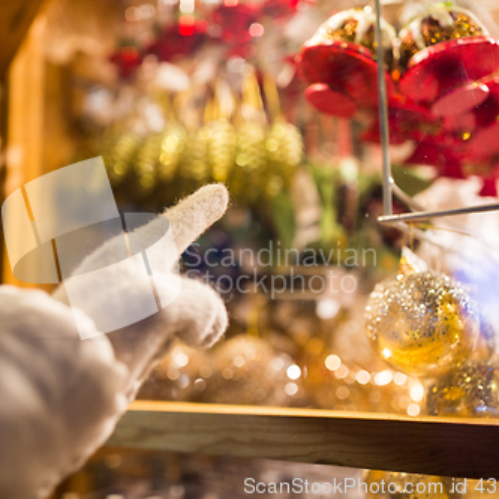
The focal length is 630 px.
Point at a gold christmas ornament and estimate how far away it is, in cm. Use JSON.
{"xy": [421, 322], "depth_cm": 40.5}
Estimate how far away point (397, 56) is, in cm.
44.8
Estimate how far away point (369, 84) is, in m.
0.457
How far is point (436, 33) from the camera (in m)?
0.423
